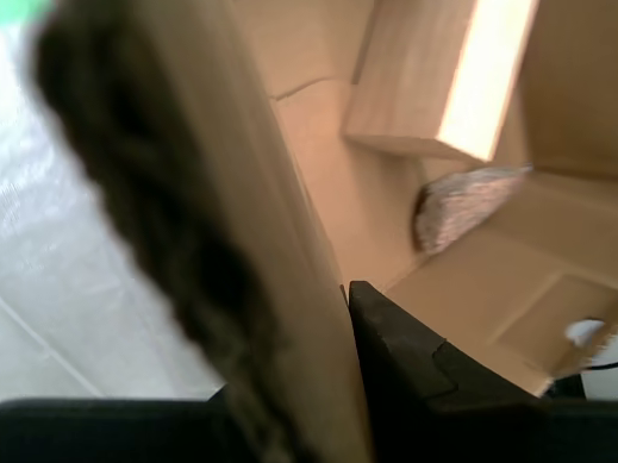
### If I'm looking through this camera, how far away is the point at (88, 419) (centimetres)?
3.2cm

### How far is the point at (424, 335) from me, looking through this camera (centimetres)?
7.5cm

### Which of the two, the point at (132, 430) or the point at (414, 368), is further from the camera?
the point at (414, 368)

### In three-dimensional space, how far apart are the point at (470, 373) and the point at (424, 335) (centimetres)?
1.3cm

### From the camera's point of view, how much farther is the point at (405, 332) than the point at (100, 412) (centimetres)?
4.4cm

### Estimate the distance between the camera and the point at (470, 373). Give it in centimetres.
6.3cm

